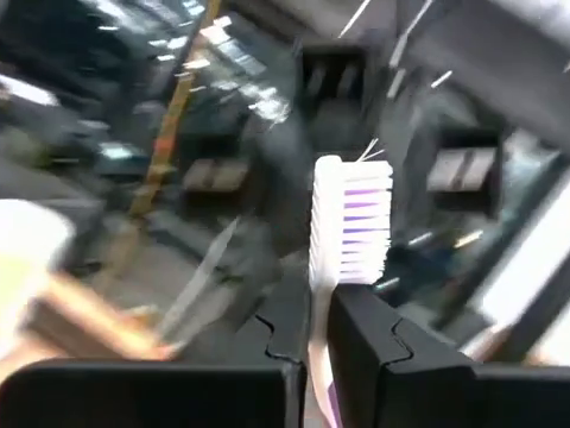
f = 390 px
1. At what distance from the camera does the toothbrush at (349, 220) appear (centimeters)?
9.4 cm
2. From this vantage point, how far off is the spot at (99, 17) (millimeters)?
3222 mm
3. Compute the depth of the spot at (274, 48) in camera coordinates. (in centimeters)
319.6 cm
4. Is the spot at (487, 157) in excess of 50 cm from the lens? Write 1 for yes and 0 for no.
0
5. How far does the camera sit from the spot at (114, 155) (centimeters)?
204.3 cm
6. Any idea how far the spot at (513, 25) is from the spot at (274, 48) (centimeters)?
186.5 cm
